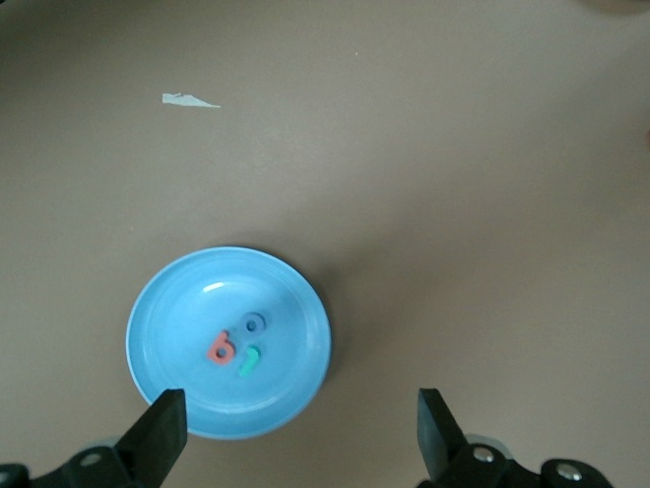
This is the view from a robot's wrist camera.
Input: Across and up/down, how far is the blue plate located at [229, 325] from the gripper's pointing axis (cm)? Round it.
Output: 9 to the left and 4 down
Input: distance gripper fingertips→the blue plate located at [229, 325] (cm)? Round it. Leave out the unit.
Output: 26
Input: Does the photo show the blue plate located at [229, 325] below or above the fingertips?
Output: above
